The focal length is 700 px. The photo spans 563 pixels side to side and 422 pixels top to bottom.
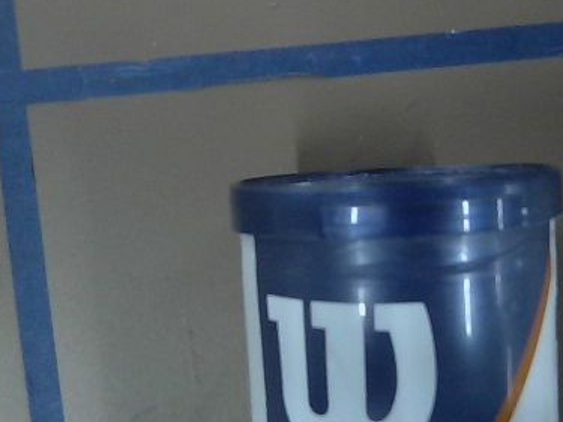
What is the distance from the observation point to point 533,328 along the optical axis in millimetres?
137

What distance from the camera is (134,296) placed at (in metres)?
0.21

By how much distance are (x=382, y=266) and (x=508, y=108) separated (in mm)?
93

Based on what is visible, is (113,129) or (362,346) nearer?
(362,346)

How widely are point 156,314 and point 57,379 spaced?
0.04m

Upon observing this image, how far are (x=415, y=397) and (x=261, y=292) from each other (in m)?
0.04

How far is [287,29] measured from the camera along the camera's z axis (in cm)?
20.1

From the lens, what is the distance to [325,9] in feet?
0.66

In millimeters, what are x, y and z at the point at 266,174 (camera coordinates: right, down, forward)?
(-4, -10, 204)

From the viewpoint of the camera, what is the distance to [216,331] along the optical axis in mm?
208

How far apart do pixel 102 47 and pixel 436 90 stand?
3.80 inches

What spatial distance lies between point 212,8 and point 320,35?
0.03 meters

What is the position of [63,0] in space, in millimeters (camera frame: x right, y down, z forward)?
(-62, -60, 203)

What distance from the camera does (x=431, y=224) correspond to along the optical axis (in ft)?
0.42

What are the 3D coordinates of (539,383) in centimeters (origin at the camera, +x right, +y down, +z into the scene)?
(5.3, 3.6, 14.0)

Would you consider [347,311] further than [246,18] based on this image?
No

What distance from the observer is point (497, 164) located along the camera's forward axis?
0.657 ft

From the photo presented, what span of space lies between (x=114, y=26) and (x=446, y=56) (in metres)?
0.10

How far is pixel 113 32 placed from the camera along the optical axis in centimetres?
20.3

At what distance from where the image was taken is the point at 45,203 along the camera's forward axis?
0.21 m

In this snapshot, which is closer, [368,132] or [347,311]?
[347,311]
